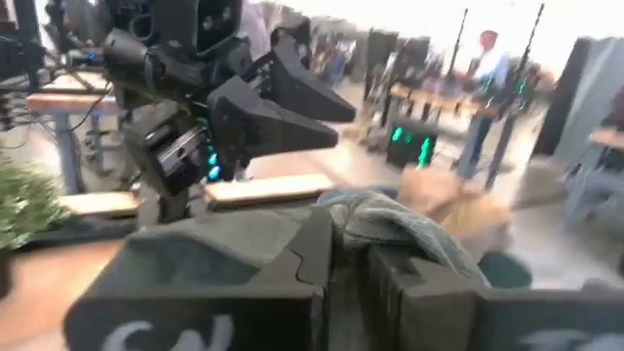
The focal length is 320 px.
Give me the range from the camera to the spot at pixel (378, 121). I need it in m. Around 4.380 metres
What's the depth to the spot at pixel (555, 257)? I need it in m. Around 2.402 metres
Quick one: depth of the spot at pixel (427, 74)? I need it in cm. Around 378.1 centimetres
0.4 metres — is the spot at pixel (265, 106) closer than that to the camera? Yes
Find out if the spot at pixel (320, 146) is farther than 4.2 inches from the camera Yes
